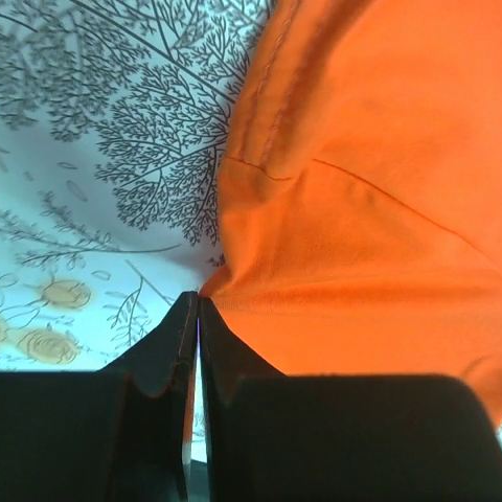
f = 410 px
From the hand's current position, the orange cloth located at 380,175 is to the right.
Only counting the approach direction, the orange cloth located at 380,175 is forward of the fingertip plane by 2.6 cm.
